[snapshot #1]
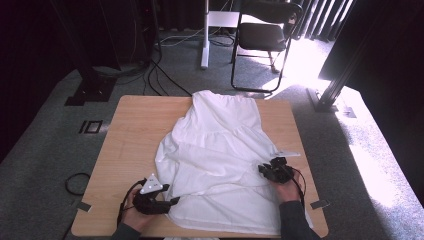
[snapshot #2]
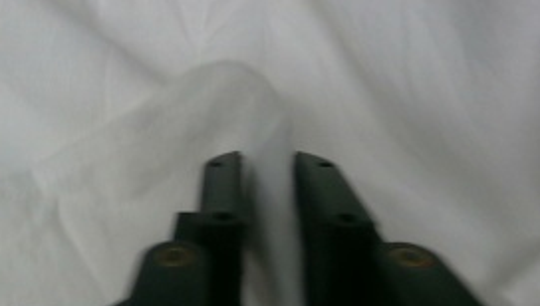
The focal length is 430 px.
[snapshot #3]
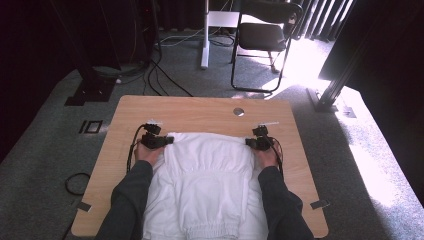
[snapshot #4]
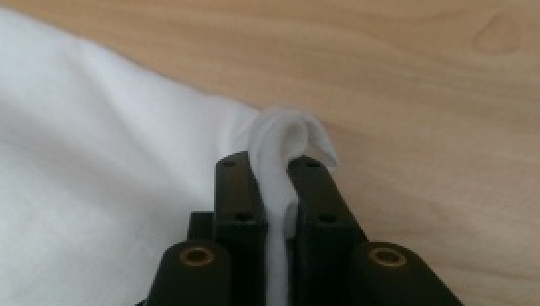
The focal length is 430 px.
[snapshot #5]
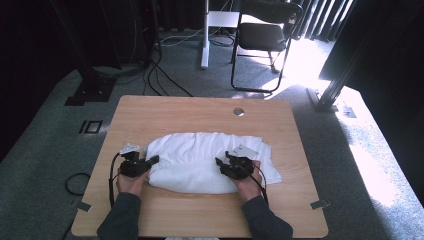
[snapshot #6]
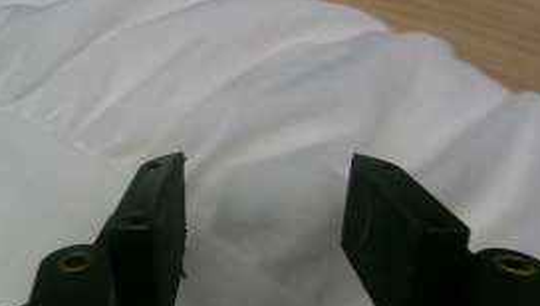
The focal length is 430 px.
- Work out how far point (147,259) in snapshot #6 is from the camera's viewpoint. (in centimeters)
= 7.4
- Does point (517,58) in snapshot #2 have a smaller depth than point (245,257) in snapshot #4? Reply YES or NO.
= NO
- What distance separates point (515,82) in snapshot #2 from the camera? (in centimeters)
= 16.4
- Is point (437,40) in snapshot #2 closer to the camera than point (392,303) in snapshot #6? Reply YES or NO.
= NO
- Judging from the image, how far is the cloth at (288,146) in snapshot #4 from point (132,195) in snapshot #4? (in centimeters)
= 5.3
